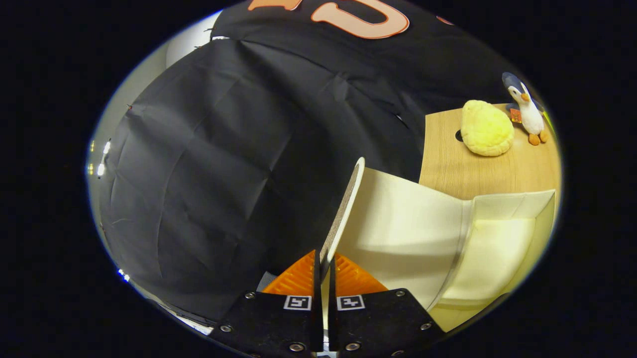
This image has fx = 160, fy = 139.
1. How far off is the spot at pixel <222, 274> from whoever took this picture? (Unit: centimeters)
53.8 cm
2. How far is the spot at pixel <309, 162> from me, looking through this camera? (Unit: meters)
0.715 m
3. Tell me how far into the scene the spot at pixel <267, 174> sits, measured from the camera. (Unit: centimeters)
63.5 cm
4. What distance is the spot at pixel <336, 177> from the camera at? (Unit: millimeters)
787 mm
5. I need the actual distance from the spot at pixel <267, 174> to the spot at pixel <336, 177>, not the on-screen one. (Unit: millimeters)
324 mm
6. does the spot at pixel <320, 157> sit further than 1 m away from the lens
No
